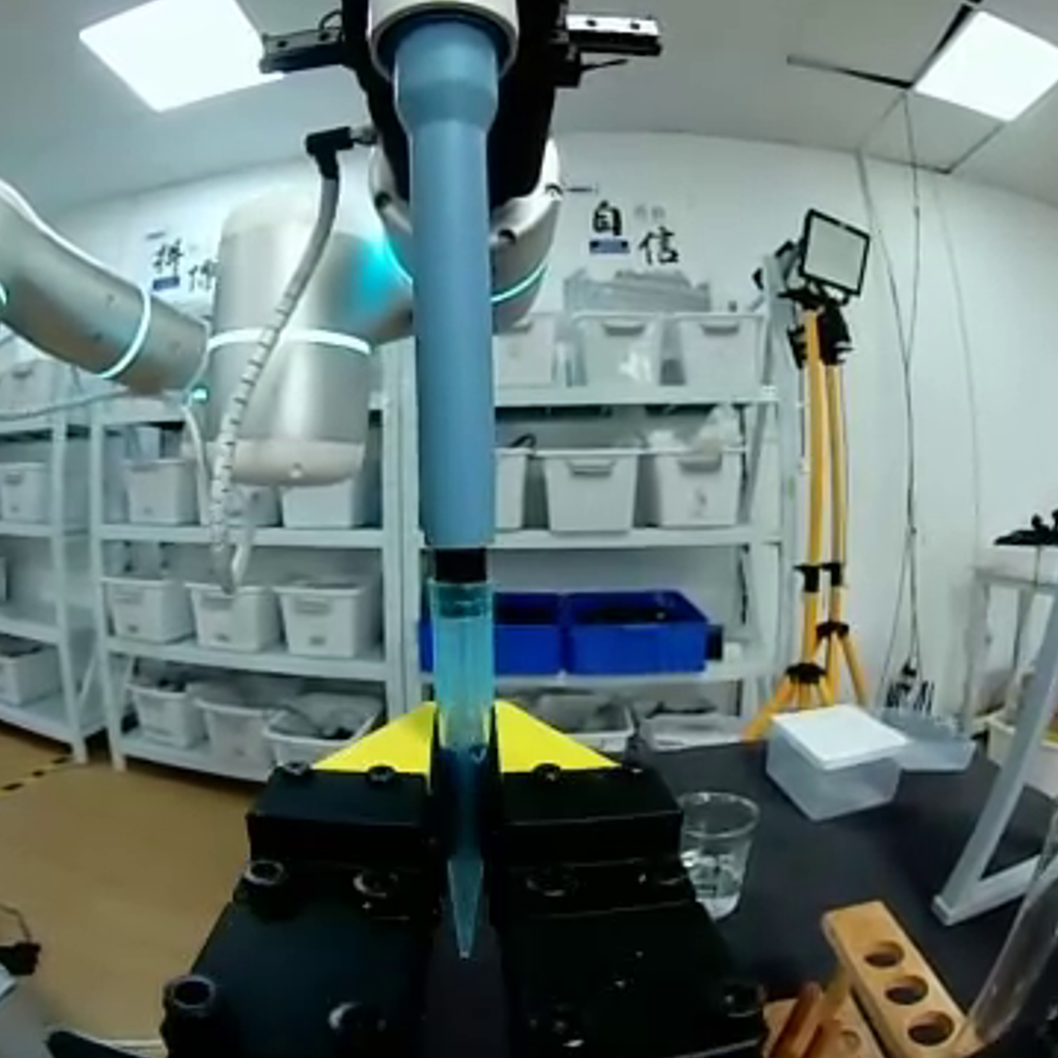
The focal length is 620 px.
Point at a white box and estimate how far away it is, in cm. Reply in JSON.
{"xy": [590, 484], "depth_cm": 171.1}
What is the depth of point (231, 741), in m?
1.90
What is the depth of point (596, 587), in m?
2.30
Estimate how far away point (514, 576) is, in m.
2.34
